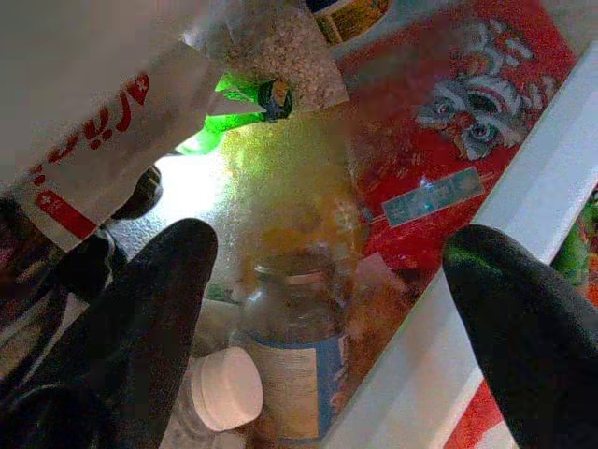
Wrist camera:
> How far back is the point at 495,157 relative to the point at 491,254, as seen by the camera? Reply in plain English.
Measured from the camera, the point at 495,157 sits behind the point at 491,254 by 191 mm.
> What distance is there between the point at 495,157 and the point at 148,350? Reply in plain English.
The point at 148,350 lies at a distance from the point at 495,157 of about 279 mm.
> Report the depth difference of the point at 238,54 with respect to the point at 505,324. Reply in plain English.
The point at 238,54 sits deeper in the scene than the point at 505,324, by 214 mm.
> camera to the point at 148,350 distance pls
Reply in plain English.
From where the picture was taken, the point at 148,350 is about 63 mm away.
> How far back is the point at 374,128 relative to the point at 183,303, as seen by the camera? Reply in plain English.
How much farther the point at 374,128 is than the point at 183,303 from the camera: 233 mm.
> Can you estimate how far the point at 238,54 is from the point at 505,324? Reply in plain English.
The distance of the point at 505,324 from the point at 238,54 is about 276 mm.
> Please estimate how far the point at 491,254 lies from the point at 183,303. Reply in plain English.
The vector from the point at 491,254 to the point at 183,303 has a length of 68 mm.
